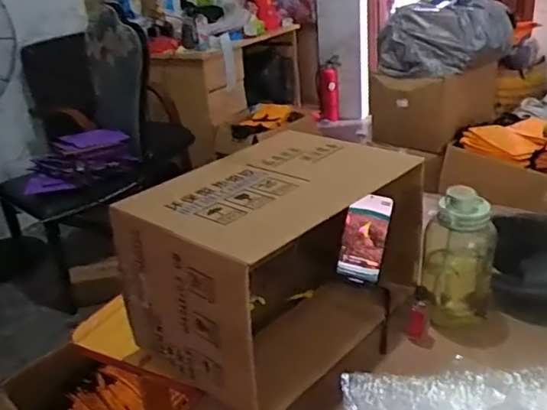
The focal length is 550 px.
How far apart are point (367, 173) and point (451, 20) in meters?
1.809

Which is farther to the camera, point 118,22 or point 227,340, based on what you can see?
point 118,22

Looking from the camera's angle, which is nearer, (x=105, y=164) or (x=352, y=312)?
(x=352, y=312)

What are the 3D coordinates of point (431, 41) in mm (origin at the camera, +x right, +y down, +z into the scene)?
(715, -739, 2499)

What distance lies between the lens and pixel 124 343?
3.275ft

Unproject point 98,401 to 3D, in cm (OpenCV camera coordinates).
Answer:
(-44.9, 50.6, 142.0)

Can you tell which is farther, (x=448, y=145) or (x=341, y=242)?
(x=448, y=145)

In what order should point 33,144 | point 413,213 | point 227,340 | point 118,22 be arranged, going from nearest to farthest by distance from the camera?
point 227,340 → point 413,213 → point 118,22 → point 33,144

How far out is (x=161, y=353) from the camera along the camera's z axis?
32.10 inches

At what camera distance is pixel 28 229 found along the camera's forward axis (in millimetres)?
2161

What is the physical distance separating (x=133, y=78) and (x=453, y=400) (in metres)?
1.860

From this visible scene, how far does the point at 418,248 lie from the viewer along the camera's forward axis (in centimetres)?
94.4

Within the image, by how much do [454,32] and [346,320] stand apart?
1.981m

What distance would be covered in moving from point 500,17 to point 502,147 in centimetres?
58.5

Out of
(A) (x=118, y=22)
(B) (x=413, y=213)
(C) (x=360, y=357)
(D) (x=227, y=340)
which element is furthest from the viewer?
(A) (x=118, y=22)

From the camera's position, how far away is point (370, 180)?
1.006 metres

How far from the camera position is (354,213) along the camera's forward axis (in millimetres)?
951

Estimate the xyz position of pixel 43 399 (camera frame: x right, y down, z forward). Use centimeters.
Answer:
(-59.0, 50.0, 141.8)

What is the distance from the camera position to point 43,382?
4.502 ft

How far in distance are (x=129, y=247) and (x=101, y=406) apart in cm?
84.6

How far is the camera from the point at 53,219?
2.132 meters

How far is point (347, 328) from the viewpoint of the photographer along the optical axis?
86.7 cm

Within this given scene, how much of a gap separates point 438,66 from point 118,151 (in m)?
1.445
